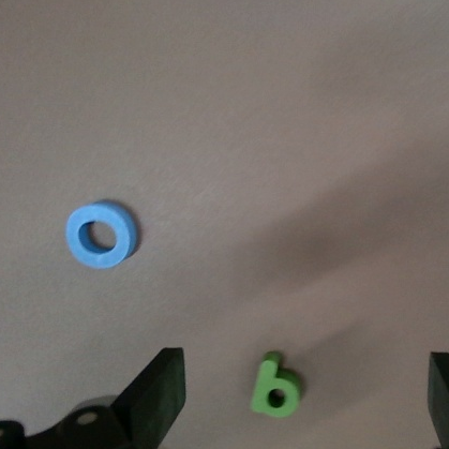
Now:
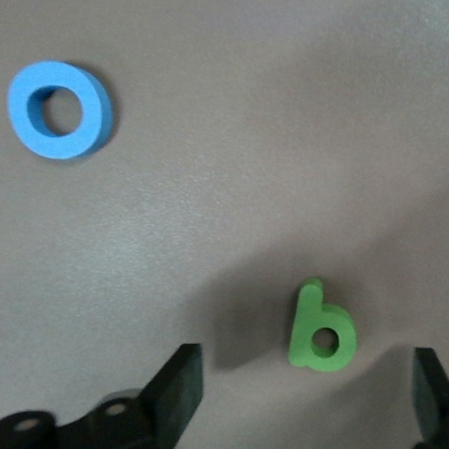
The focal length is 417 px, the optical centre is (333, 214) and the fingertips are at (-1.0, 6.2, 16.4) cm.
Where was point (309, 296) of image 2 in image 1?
[267, 367]
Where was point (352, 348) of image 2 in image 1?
[295, 404]
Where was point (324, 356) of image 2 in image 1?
[275, 406]
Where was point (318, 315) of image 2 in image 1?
[273, 380]
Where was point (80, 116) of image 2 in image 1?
[115, 239]
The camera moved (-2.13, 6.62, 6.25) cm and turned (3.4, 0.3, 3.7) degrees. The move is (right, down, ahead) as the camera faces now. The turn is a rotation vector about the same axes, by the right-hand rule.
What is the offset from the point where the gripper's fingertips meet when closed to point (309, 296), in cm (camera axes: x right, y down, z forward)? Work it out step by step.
Match in image 1: (267, 367)
Lens distortion: small
Corrected for the turn = (267, 367) rotated by (-3.4, -0.3, -3.7) degrees = (274, 400)
Shift in y = 400 − 296 = 104 px
Pixels from centre = 400 − 214 = 186 px
Depth = (focal length × move down − pixels from centre × move ahead) ÷ shift = (417 × 6.62 − 186 × 6.25) ÷ 104 = (2760.54 − 1162.5) ÷ 104 = 1598.04 ÷ 104 = 15.4 cm
Right of the camera = (x − centre x) × depth ÷ focal length = (309 − 333) × 15.4 ÷ 417 = -0.9 cm
Down from the camera = (y − centre y) × depth ÷ focal length = (296 − 214) × 15.4 ÷ 417 = 3.0 cm
From the fingertips = (right, down, depth) − fingertips = (-0.9, 3.0, 15.4) − (-1.0, 6.2, 16.4) = (0.1, -3.2, -1.0) cm
Would closing now pinch that exact spot? no
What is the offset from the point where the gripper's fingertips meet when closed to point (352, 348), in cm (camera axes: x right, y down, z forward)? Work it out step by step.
Match in image 1: (295, 404)
Lens distortion: small
Corrected for the turn = (295, 404) rotated by (-3.4, -0.3, -3.7) degrees = (305, 437)
Shift in y = 437 − 348 = 89 px
Pixels from centre = 437 − 214 = 223 px
Depth = (focal length × move down − pixels from centre × move ahead) ÷ shift = (417 × 6.62 − 223 × 6.25) ÷ 89 = (2760.54 − 1393.75) ÷ 89 = 1366.79 ÷ 89 = 15.4 cm
Right of the camera = (x − centre x) × depth ÷ focal length = (352 − 333) × 15.4 ÷ 417 = 0.7 cm
Down from the camera = (y − centre y) × depth ÷ focal length = (348 − 214) × 15.4 ÷ 417 = 4.9 cm
From the fingertips = (right, down, depth) − fingertips = (0.7, 4.9, 15.4) − (-1.0, 6.2, 16.4) = (1.7, -1.3, -1.0) cm
Would closing now pinch that exact spot? maybe
